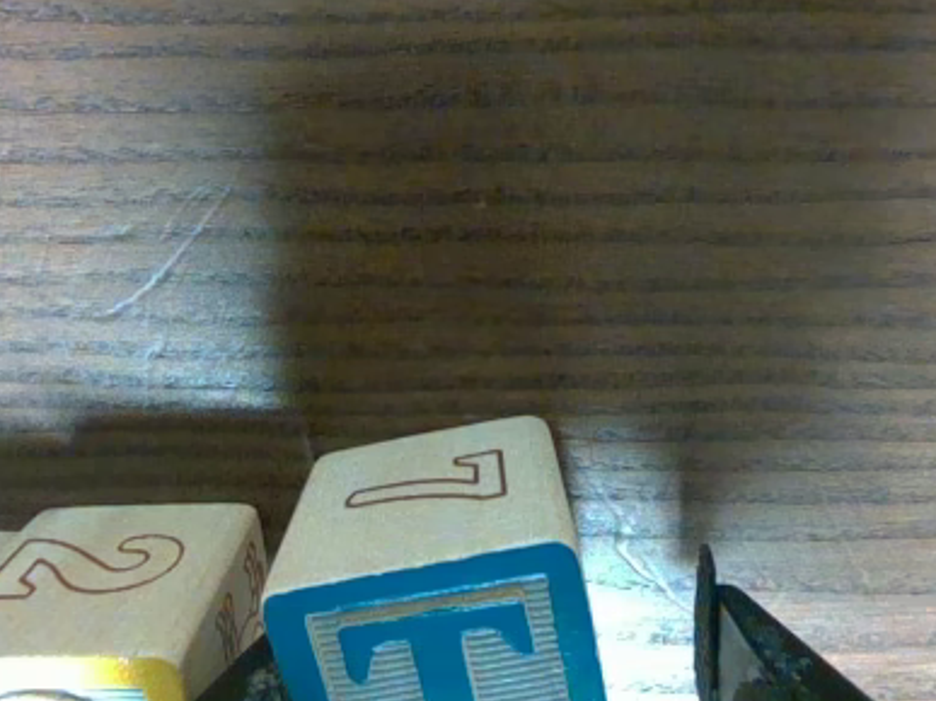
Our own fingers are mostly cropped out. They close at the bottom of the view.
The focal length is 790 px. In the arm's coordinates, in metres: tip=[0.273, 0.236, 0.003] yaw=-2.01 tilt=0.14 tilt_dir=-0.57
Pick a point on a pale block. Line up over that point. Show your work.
Pale block: pixel (105, 620)
Spot straight below the gripper: (491, 673)
Gap right in the picture ≈ -0.040 m
Gap up in the picture ≈ 0.014 m
Picture right, in the arm's axes = (cos(yaw), sin(yaw)) = (cos(-2.01), sin(-2.01)) = (-0.425, -0.905)
Picture up, in the arm's axes = (-sin(yaw), cos(yaw)) = (0.905, -0.425)
Move = gap right × picture right + gap up × picture up = -0.040 × (-0.425, -0.905) + 0.014 × (0.905, -0.425) = (0.030, 0.030) m
New position = tip + move = (0.273, 0.236) + (0.030, 0.030) = (0.303, 0.266) m
Distance to move = √(0.030² + 0.030²) = 0.042 m
Lined up to begin with (within 0.02 m)? 0.042 ≥ 0.02, so no
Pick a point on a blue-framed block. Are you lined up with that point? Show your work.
Blue-framed block: pixel (438, 653)
Spot straight below the gripper: (491, 673)
Gap right in the picture ≈ -0.005 m
Gap up in the picture ≈ 0.013 m
Picture right, in the arm's axes = (cos(yaw), sin(yaw)) = (cos(-2.01), sin(-2.01)) = (-0.425, -0.905)
Picture up, in the arm's axes = (-sin(yaw), cos(yaw)) = (0.905, -0.425)
Move = gap right × picture right + gap up × picture up = -0.005 × (-0.425, -0.905) + 0.013 × (0.905, -0.425) = (0.014, -0.001) m
New position = tip + move = (0.273, 0.236) + (0.014, -0.001) = (0.287, 0.235) m
Distance to move = √(0.014² + (-0.001)²) = 0.014 m
Lined up (within 0.02 m)? 0.014 < 0.02, so yes
